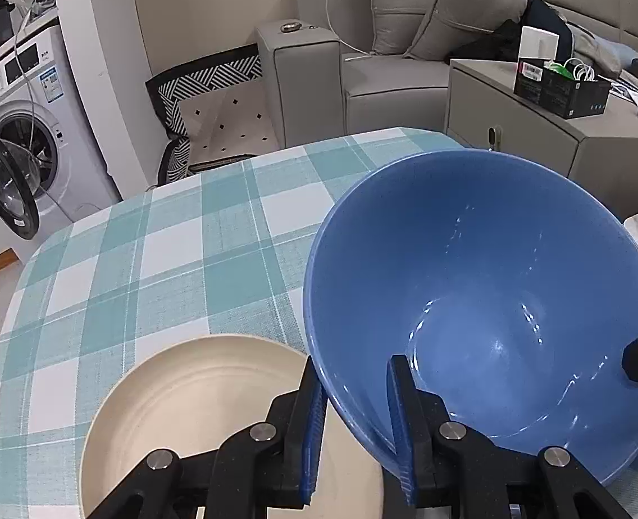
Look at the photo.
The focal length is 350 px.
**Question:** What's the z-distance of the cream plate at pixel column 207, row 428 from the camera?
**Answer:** The estimated depth of the cream plate at pixel column 207, row 428 from the camera is 210 mm.

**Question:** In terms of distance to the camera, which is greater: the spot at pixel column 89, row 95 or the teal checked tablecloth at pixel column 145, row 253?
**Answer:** Of the spot at pixel column 89, row 95 and the teal checked tablecloth at pixel column 145, row 253, the camera is farther from the spot at pixel column 89, row 95.

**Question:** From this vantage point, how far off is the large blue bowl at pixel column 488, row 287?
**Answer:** From the viewpoint of this photo, the large blue bowl at pixel column 488, row 287 is 186 mm away.

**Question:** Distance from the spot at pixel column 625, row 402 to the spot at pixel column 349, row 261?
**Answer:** The distance from the spot at pixel column 349, row 261 to the spot at pixel column 625, row 402 is 148 mm.

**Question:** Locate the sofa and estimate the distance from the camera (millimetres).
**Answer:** column 398, row 45, 1200 mm

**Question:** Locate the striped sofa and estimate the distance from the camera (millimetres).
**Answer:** This photo doesn't show any striped sofa.

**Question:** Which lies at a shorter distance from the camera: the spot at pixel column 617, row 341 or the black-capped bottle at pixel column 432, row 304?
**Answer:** I can't find the black-capped bottle in this picture.

